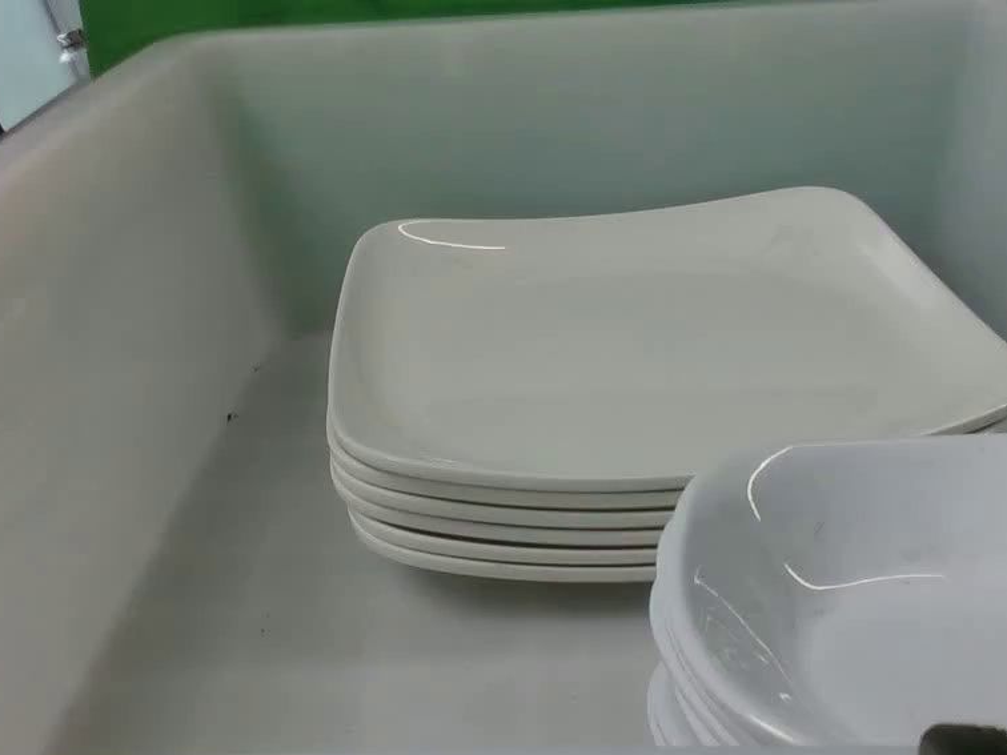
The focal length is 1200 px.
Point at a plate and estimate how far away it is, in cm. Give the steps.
Position in the image: (585, 350)
Opposite edges: (331, 372), (979, 318)
Size in the image = √((979 - 331)² + (372 - 318)²) = 650 px
Actual size ≈ 23.1 cm
Distance = focal length · actual size / size in the image = 1200 · 23.1 / 650 = 42.6 cm
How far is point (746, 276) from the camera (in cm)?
50.2
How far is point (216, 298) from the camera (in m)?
0.523
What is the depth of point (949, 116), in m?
0.551
